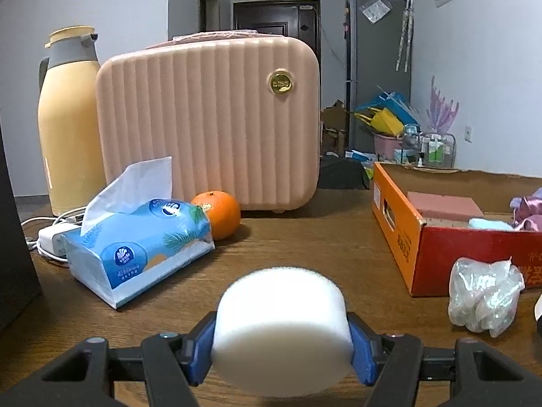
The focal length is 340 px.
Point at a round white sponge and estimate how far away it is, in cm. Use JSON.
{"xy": [281, 327], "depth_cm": 11.5}
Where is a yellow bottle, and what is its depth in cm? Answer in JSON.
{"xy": [67, 75], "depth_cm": 39.8}
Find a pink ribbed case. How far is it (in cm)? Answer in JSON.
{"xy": [198, 100], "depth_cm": 39.0}
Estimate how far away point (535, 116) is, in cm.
101.9
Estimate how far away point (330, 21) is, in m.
3.921
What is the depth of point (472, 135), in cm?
162.0
